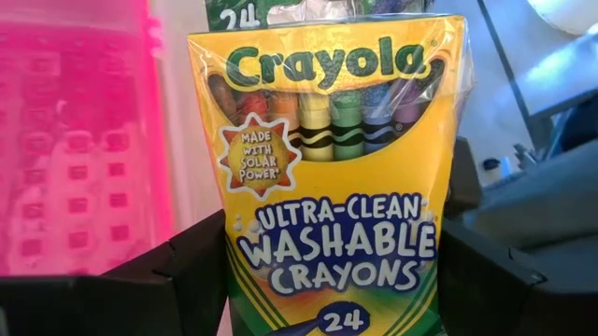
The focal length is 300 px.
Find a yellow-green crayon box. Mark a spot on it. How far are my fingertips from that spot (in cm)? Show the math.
Where the fingertips would meet: at (329, 223), depth: about 11.0 cm
Yellow-green crayon box: at (333, 177), depth: about 7.8 cm
Ahead = object depth - fingertip depth = 7.8 - 11.0 = -3.2 cm
Right of the fingertips: about -0.2 cm
Down from the fingertips: about -1.7 cm
Straight-line distance = sqrt(ahead^2 + right^2 + down^2) = sqrt((-3.2)^2 + (-0.2)^2 + (-1.7)^2) = 3.6 cm
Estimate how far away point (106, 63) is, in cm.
18.2
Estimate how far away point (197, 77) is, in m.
0.078
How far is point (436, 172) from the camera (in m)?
0.080
